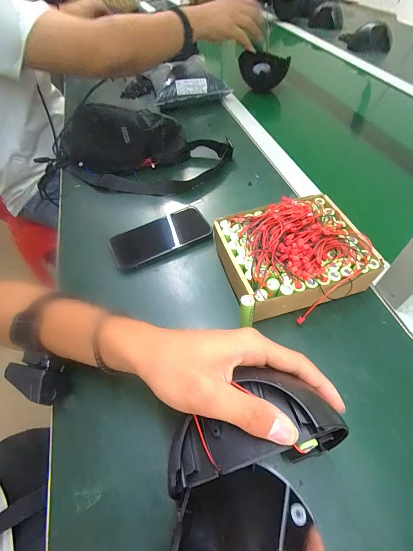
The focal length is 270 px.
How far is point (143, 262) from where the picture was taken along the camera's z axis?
382mm

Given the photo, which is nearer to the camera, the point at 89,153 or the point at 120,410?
the point at 120,410

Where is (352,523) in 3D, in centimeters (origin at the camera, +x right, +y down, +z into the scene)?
(11.9, 20.3, 22.4)

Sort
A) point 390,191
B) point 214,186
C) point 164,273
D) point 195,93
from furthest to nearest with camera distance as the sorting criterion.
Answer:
point 390,191, point 195,93, point 214,186, point 164,273

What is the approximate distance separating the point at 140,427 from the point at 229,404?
142 mm

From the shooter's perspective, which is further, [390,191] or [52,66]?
[390,191]

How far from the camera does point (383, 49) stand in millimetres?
844

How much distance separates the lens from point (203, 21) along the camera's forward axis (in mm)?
575

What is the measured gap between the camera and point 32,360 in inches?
10.82

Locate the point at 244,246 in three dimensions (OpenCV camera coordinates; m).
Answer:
(0.046, -0.035, 0.331)

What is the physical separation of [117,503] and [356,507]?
20.2 cm

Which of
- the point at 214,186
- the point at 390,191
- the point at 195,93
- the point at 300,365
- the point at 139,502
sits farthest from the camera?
the point at 390,191

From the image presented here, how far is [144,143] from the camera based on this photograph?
0.494 m

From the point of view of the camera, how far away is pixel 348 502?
0.760 feet

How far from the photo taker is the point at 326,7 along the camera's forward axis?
0.968 m

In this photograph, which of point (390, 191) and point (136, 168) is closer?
point (136, 168)

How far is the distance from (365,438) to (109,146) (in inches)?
22.95

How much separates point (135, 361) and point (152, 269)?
0.642ft

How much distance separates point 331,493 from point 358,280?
0.203 m

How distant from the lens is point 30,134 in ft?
2.195

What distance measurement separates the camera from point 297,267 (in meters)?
0.290

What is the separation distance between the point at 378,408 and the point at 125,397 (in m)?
0.260

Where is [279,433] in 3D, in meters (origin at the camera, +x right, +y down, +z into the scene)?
(0.047, 0.102, 0.177)
